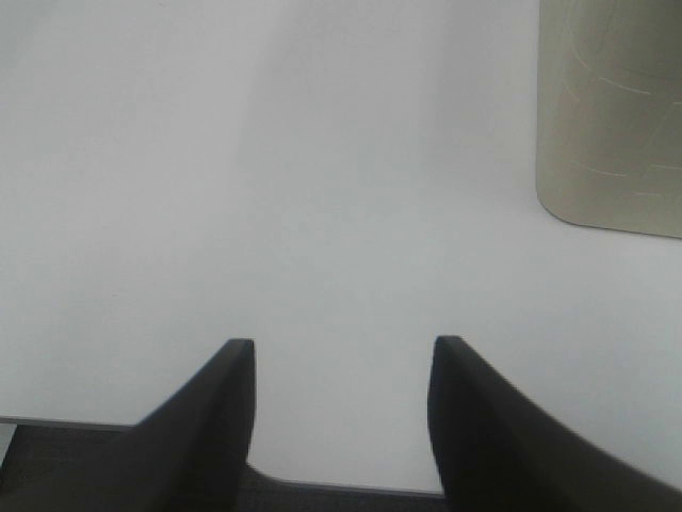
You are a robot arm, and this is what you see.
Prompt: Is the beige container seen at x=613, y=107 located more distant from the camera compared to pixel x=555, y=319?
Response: No.

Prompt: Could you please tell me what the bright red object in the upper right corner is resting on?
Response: That object is actually beige, not red.

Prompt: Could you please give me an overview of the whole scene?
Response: The photo shows a mostly empty, pale tabletop, with part of a beige object with rounded corners visible at the upper right. Two dark, blurry gripper fingers reach in from the bottom of the view. Beyond the table's edge at the bottom, there is a dark area.

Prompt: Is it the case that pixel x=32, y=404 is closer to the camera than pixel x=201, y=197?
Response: Yes.

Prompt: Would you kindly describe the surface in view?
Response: It is a plain, smooth, pale grey or whitish surface, like a tabletop.

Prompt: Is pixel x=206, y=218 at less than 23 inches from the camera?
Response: Yes.

